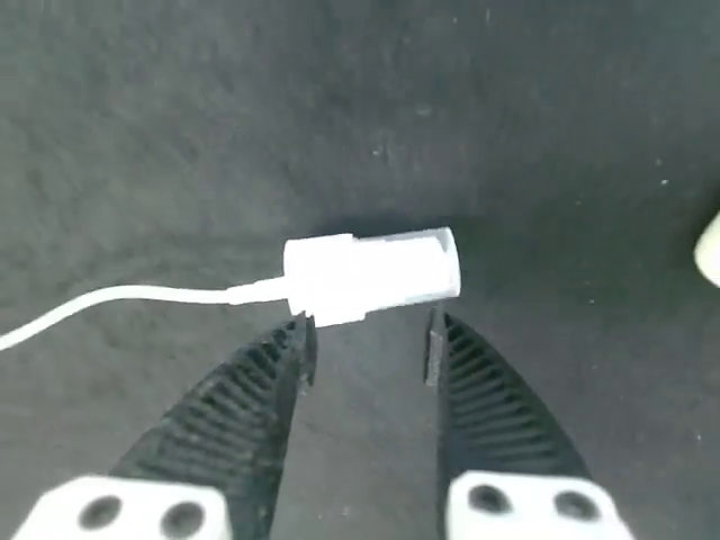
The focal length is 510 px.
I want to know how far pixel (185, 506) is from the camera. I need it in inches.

around 3.0 inches

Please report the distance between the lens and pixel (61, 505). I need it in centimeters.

around 7.5 centimeters

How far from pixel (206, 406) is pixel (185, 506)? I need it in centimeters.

around 2.3 centimeters

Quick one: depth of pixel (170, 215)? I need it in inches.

around 5.4 inches

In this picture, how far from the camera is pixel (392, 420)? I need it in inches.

around 6.1 inches

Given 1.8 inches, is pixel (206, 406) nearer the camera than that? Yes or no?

no

